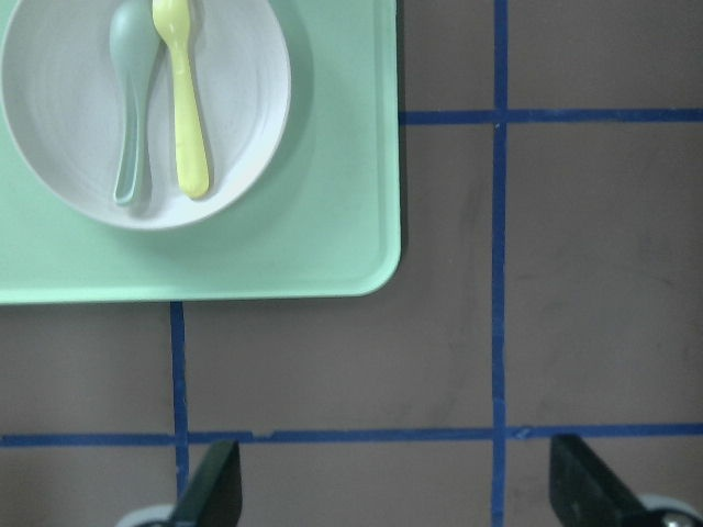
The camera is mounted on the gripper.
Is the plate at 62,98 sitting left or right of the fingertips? left
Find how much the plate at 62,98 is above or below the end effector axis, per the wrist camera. up by 0.156 m
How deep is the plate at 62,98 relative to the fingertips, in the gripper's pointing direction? around 0.221 m
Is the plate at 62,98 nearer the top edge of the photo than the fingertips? yes
